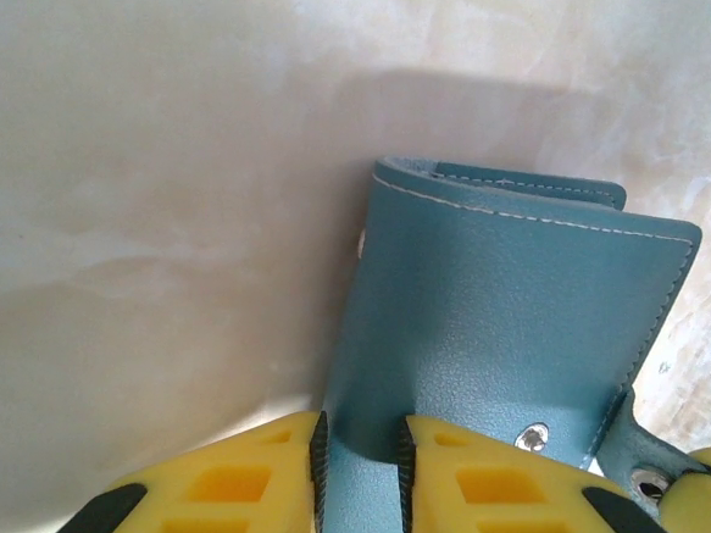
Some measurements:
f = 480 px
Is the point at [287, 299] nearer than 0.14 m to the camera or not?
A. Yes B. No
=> A
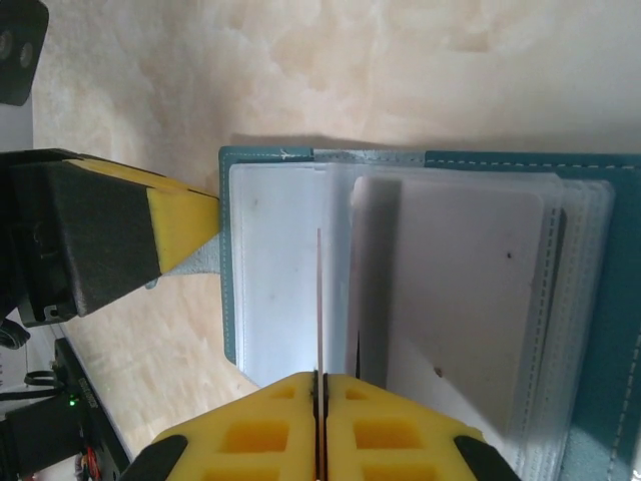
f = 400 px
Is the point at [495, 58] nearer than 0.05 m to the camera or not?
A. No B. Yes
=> A
